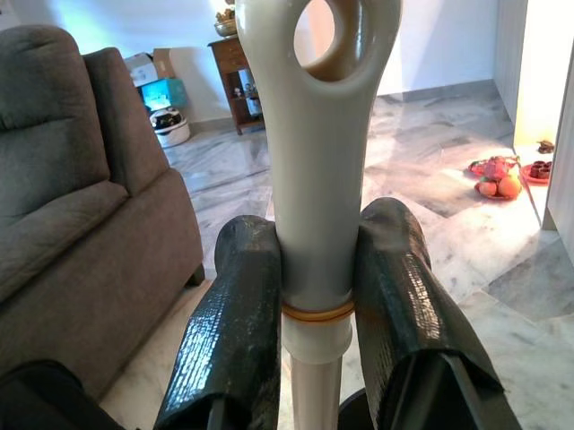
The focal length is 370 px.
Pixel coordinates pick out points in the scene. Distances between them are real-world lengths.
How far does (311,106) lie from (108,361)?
42.31 inches

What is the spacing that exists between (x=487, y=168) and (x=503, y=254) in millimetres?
408

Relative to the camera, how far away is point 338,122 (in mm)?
68

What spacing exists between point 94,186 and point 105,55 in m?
0.365

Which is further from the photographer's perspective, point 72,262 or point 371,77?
point 72,262

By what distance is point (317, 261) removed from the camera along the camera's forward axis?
87 mm

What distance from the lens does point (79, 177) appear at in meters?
0.930

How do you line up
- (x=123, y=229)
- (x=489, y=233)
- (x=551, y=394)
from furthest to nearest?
(x=489, y=233) > (x=123, y=229) > (x=551, y=394)

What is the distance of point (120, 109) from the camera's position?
101.2cm

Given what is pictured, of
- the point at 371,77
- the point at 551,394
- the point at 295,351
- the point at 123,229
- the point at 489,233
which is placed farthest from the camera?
the point at 489,233

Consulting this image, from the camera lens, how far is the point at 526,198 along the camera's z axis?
4.312 feet

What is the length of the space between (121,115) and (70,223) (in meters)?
0.341

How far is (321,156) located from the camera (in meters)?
0.072

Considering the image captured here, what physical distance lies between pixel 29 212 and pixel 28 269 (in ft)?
0.712

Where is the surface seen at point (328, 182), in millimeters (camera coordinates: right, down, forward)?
(8, -7, 76)

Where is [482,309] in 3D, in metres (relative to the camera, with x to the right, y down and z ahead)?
(0.511, 0.254, 0.968)

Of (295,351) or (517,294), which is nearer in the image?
(295,351)

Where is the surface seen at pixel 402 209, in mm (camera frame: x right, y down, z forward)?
(32, -1, 105)

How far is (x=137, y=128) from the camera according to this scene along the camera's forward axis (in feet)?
3.465

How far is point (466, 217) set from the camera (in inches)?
51.59

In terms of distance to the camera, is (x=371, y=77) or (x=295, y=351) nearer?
(x=371, y=77)

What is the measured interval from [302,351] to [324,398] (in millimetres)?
30

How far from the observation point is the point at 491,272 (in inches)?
41.94
